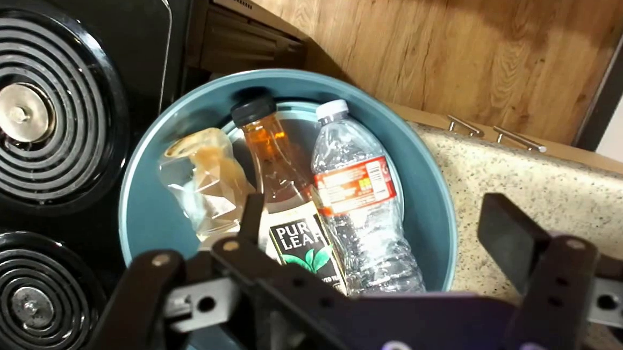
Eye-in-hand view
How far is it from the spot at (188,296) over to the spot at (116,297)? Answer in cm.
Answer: The estimated distance from the spot at (116,297) to the spot at (188,296) is 2.1 cm.
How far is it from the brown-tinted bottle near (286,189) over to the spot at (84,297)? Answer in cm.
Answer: The estimated distance from the spot at (84,297) to the brown-tinted bottle near (286,189) is 30.2 cm.
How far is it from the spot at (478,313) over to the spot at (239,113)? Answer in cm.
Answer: The estimated distance from the spot at (239,113) to the spot at (478,313) is 28.4 cm.
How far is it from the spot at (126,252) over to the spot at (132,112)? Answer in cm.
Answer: The estimated distance from the spot at (132,112) to the spot at (126,252) is 14.2 cm.
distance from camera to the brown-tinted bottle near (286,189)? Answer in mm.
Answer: The distance between the lens and the brown-tinted bottle near (286,189) is 353 mm.
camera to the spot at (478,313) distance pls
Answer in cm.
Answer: The distance between the lens and the spot at (478,313) is 9.2 cm.
